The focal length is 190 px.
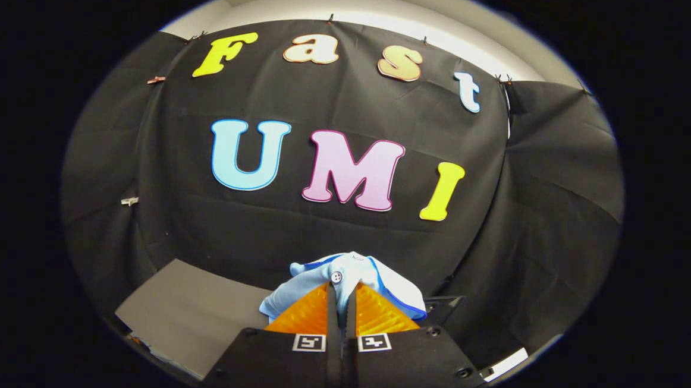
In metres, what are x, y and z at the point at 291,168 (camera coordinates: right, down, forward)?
(-0.204, -0.112, 0.710)

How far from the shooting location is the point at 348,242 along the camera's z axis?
2.624 ft

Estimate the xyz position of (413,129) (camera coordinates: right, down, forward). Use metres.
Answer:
(0.274, -0.304, 0.718)

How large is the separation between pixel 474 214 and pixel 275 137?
992 millimetres

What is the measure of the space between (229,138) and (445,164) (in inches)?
35.03

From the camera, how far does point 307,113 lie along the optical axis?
0.660m

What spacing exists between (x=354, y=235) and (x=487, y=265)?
2.343 feet

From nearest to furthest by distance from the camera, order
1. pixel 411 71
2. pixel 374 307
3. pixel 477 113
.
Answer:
1. pixel 374 307
2. pixel 411 71
3. pixel 477 113

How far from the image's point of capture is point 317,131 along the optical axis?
685mm

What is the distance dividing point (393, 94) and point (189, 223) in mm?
1113

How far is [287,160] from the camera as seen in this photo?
70.0cm

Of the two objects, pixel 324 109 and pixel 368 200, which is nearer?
pixel 324 109

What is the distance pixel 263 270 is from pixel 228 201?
40.3 cm

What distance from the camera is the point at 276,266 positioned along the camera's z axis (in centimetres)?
79.3

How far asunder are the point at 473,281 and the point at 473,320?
258 mm

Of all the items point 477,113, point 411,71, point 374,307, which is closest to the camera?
point 374,307

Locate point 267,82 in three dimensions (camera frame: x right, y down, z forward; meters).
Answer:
(-0.299, -0.501, 0.594)

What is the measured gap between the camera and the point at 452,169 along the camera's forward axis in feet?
2.523

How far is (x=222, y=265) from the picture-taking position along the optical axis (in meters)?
0.761

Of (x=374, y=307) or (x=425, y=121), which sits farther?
(x=425, y=121)

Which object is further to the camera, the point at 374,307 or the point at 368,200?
the point at 368,200

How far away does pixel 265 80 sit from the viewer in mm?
589

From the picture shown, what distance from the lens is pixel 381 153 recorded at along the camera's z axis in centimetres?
72.7
